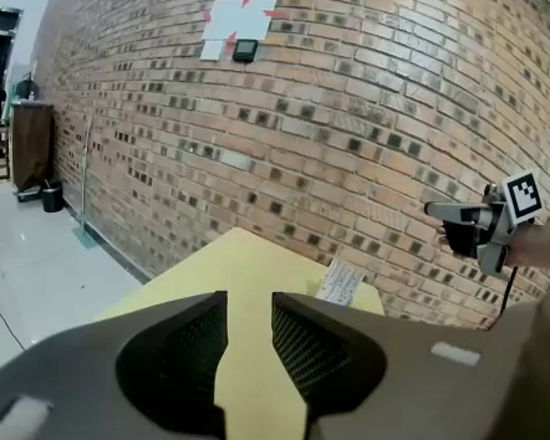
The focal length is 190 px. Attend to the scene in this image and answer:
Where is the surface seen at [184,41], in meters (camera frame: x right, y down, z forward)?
(-0.377, -0.806, 0.564)

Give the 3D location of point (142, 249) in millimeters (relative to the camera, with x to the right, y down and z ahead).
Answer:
(-822, 199, 994)

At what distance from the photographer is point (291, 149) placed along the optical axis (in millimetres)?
630

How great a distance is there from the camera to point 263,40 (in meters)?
0.517

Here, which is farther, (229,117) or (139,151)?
(139,151)

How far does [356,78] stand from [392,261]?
649 mm

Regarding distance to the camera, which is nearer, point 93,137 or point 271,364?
point 271,364

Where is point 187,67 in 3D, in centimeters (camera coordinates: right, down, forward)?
(-36.2, -66.7, 60.5)

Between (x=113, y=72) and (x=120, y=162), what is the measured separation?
0.594m

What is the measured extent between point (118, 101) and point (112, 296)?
1.233 metres

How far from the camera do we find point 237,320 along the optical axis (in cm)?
36.7

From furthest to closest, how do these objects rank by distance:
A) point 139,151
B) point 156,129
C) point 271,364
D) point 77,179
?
point 77,179 > point 139,151 > point 156,129 > point 271,364

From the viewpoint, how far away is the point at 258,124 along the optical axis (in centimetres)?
62.7

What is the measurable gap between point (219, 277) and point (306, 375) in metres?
0.423

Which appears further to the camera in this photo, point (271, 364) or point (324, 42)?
point (324, 42)

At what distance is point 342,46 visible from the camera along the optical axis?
475mm

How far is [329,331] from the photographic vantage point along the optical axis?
0.064m

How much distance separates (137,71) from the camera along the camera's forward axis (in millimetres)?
654

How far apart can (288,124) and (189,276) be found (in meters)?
0.568

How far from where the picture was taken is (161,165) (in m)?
0.783

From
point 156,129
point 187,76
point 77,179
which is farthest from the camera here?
point 77,179

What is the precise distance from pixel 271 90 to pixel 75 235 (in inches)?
73.81

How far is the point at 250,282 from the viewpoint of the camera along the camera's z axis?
1.610ft
